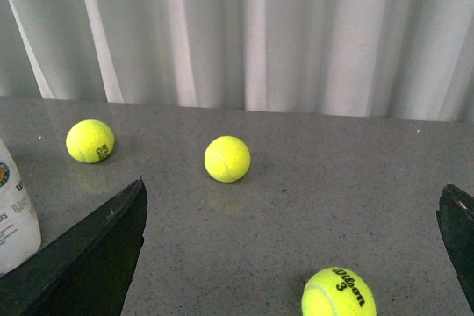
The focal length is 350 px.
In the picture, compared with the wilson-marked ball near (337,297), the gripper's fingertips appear higher.
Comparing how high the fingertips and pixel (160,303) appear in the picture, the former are higher.
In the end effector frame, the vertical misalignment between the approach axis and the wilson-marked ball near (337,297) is 9 inches down.
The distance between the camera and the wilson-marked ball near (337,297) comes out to 12 inches.
